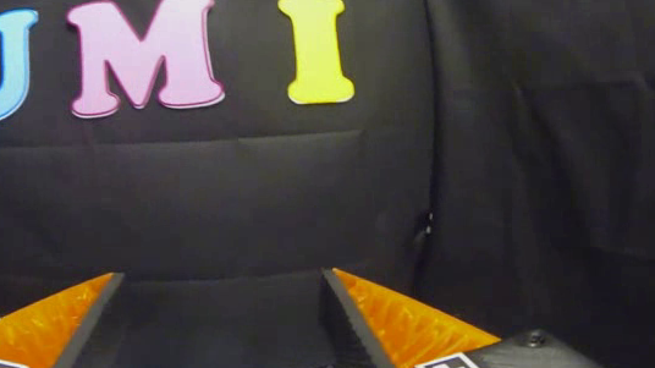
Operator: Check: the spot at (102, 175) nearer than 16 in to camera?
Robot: No
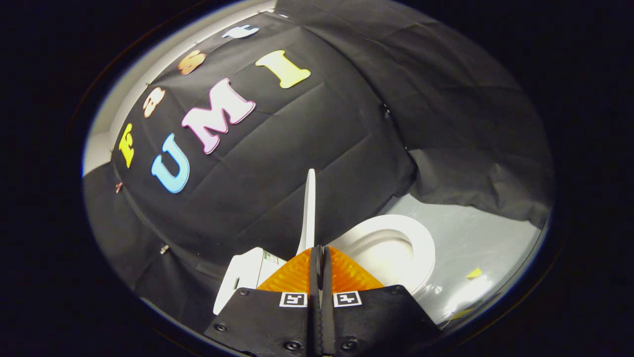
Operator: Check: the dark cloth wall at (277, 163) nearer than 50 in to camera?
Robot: Yes
